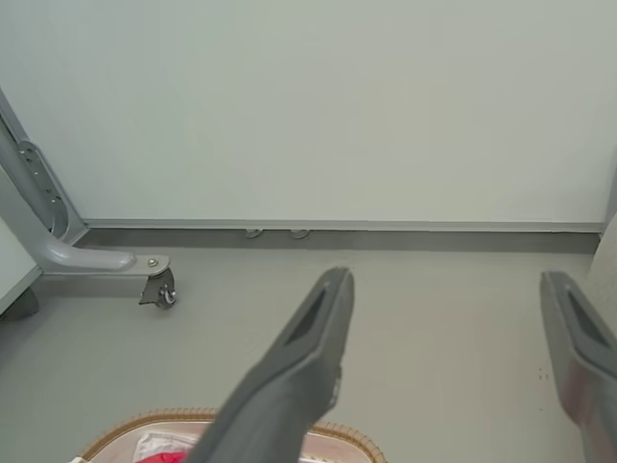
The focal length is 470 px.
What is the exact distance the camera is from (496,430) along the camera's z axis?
52.1 cm

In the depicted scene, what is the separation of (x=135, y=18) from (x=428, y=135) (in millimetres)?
420

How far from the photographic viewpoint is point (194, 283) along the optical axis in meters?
0.876

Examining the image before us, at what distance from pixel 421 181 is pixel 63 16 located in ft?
1.767

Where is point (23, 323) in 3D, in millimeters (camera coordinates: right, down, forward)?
(-456, 153, 889)

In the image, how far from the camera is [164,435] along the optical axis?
1.591 ft

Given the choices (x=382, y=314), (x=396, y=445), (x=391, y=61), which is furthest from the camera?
(x=382, y=314)

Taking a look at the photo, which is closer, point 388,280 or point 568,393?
point 568,393

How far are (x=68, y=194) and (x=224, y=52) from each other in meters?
0.427

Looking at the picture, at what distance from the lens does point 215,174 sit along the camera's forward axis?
0.818 meters

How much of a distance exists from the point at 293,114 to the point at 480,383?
1.511ft

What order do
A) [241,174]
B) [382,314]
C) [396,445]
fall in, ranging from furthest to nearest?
1. [241,174]
2. [382,314]
3. [396,445]

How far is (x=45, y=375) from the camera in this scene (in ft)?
2.549

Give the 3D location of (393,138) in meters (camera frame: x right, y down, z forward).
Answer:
(0.124, -0.138, 0.686)

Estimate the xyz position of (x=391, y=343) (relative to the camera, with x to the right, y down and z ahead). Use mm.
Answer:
(118, 162, 667)

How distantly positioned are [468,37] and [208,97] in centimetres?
38.0

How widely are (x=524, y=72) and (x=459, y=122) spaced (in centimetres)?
11.1

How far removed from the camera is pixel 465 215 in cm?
72.9

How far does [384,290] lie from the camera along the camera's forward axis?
759 millimetres

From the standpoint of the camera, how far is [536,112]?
0.598 meters

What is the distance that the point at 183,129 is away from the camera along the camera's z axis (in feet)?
2.567

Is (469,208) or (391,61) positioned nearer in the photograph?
(391,61)

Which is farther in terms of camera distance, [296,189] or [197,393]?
[296,189]
